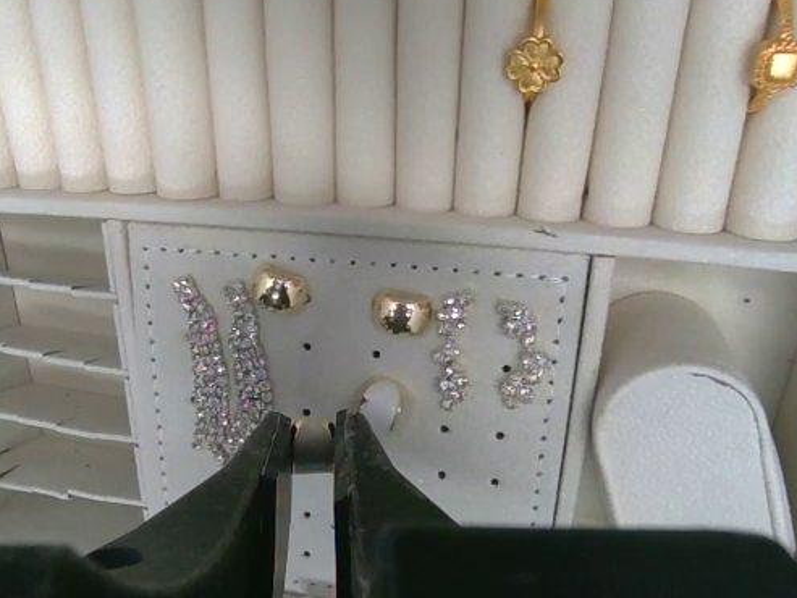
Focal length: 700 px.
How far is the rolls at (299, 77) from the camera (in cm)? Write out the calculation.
Physical size ≈ 1.4 cm
Edges: (267, 78), (331, 77)
Apparent size = √((331 − 267)² + (78 − 77)²) = 64 px
Distance from the camera = focal length × physical size / apparent size = 700 × 1.4 / 64 = 15.3 cm
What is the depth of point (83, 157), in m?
0.164
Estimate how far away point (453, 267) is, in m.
0.146
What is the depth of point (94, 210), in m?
0.157
